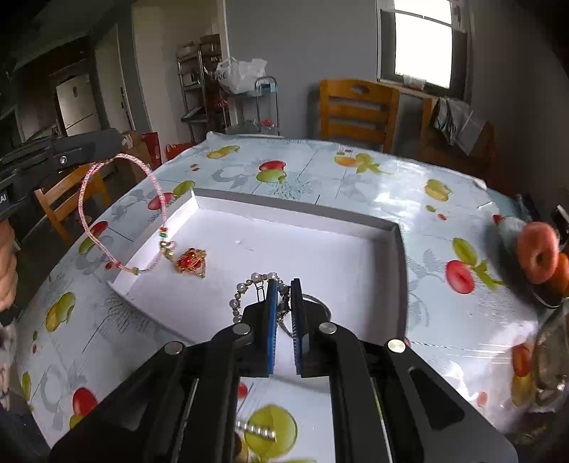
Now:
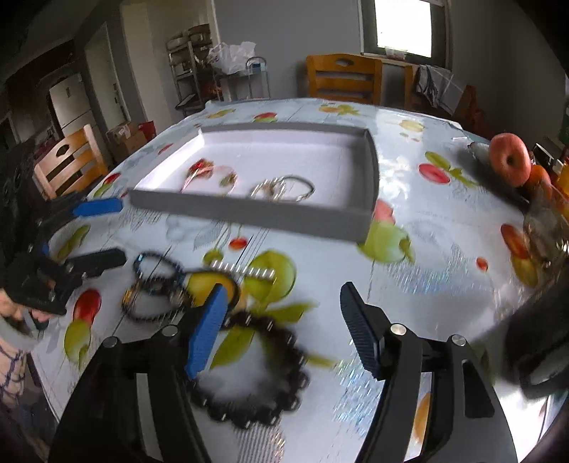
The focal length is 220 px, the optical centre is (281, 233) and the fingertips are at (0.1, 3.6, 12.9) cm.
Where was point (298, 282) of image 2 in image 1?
[299, 441]
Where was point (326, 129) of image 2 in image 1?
[348, 217]
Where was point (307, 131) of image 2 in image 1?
[324, 217]
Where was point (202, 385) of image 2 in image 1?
out of view
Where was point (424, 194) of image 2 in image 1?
[447, 314]
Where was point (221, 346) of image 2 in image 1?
out of view
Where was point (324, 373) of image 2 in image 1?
out of view
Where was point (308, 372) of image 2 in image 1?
out of view
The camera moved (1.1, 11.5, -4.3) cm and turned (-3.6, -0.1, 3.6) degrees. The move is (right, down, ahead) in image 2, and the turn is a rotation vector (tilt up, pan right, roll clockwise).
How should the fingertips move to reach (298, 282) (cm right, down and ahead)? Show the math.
Match in image 1: (299, 441)
Lens distortion: too large to triangulate
Depth ≈ 16.5 cm
Right of the camera = (x - centre x) * depth / focal length = (298 - 281) * 16.5 / 220 = 1.3 cm
Down from the camera = (y - centre y) * depth / focal length = (282 - 233) * 16.5 / 220 = 3.7 cm
Offset = (right, down, depth) - fingertips = (1.3, 3.7, 16.5) - (0.1, 3.6, 12.9) = (1.2, 0.1, 3.6) cm
Between the fingers? no
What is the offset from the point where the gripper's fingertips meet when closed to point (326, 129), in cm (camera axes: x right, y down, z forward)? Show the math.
Match in image 1: (348, 217)
Lens distortion: too large to triangulate
Depth ≈ 29.5 cm
Right of the camera ≈ 6.7 cm
Down from the camera ≈ -15.5 cm
Offset = (right, down, depth) - fingertips = (6.7, -15.5, 29.5) - (0.1, 3.6, 12.9) = (6.6, -19.1, 16.6) cm
Between the fingers? no
